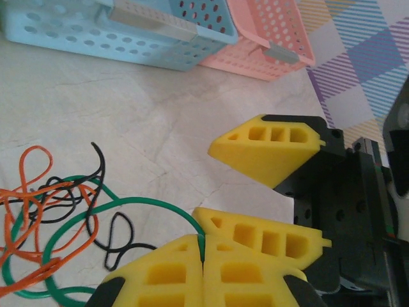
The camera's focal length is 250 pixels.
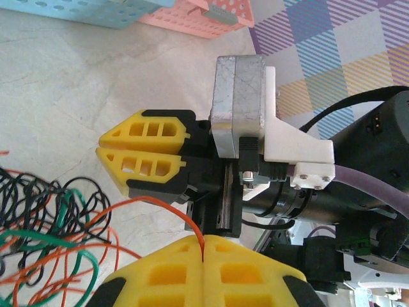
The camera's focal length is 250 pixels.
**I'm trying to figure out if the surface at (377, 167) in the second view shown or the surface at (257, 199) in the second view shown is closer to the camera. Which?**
the surface at (377, 167) in the second view shown

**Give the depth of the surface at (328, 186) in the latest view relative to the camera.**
about 16.6 centimetres

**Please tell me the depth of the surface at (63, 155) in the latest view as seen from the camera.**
about 23.2 centimetres

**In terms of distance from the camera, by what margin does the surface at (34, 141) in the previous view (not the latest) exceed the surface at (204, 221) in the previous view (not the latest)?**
about 7.0 centimetres

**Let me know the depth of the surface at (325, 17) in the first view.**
about 61.7 centimetres

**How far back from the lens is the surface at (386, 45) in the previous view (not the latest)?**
about 54.5 centimetres

